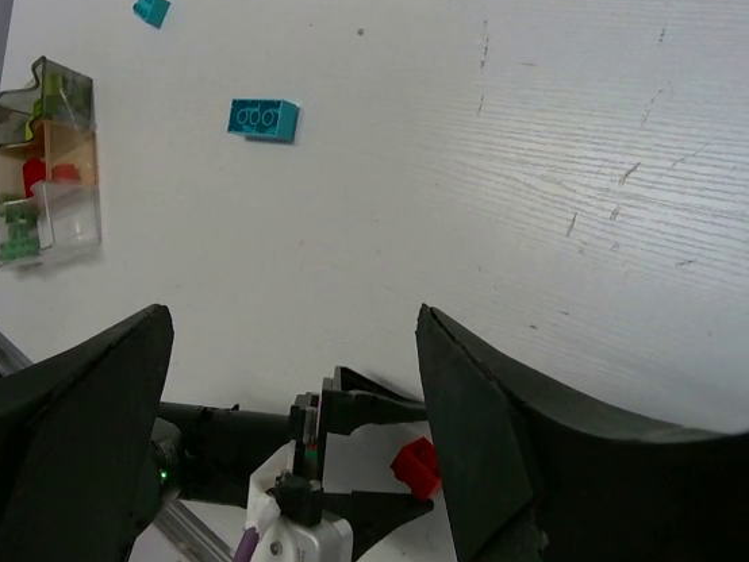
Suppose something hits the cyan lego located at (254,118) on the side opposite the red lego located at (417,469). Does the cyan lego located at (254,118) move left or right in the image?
right
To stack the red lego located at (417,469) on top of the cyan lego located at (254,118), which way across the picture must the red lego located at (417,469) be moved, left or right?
left
